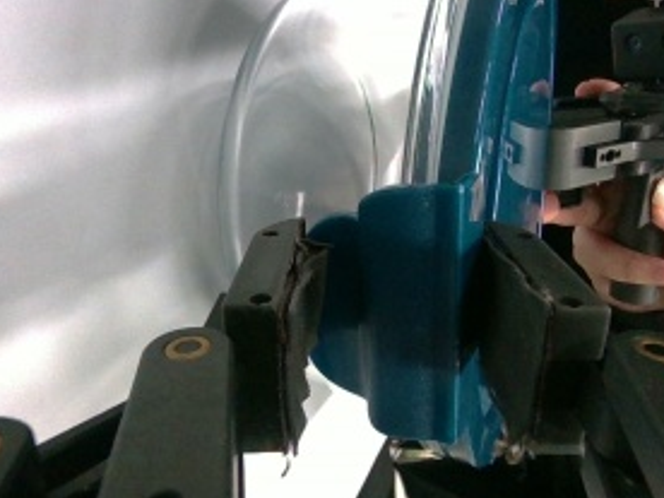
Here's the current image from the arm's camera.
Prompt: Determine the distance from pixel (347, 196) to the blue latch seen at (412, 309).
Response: 128 millimeters

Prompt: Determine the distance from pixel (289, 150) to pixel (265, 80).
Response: 25 millimeters

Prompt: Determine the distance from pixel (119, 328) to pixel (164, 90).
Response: 66 millimeters

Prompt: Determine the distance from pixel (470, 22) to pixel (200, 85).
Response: 88 millimeters

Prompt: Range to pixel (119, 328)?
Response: 126 millimeters

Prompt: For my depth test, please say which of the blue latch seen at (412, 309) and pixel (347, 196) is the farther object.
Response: pixel (347, 196)

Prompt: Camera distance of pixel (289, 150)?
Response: 185 millimeters

